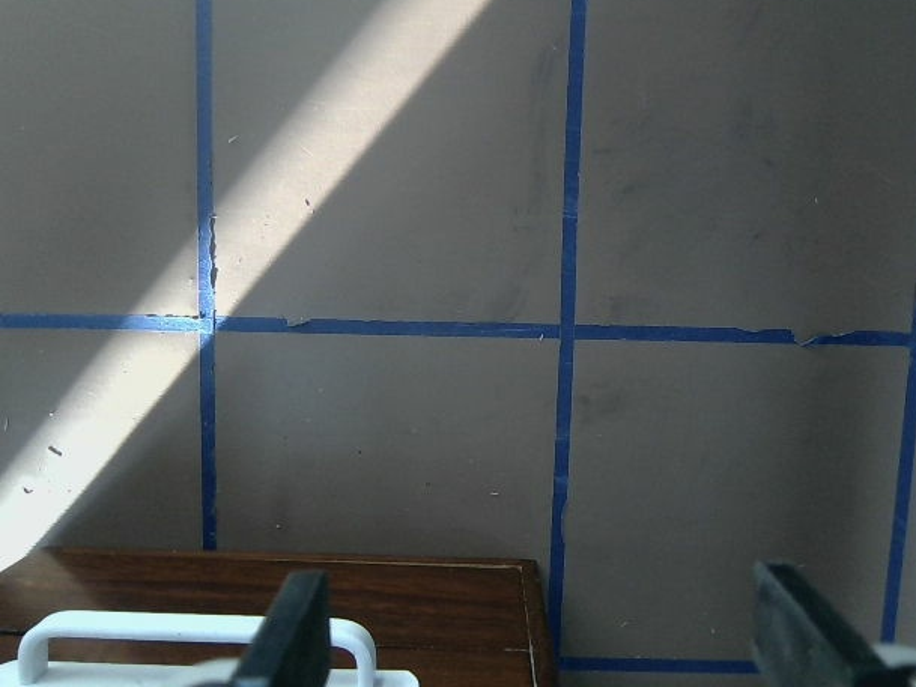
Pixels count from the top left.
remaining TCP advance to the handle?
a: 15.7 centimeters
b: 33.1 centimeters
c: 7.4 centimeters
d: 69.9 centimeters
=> a
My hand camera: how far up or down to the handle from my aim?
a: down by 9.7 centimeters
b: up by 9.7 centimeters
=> a
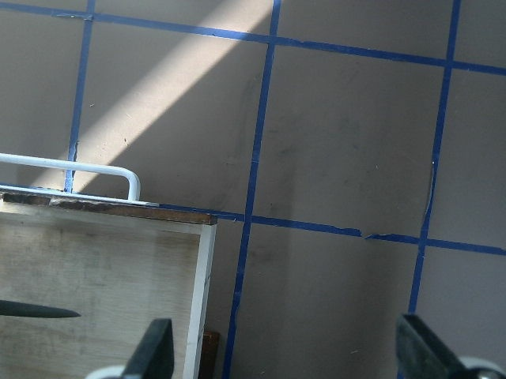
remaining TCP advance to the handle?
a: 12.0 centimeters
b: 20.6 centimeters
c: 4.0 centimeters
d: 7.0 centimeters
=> b
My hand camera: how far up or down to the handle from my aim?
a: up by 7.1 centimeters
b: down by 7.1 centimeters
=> a
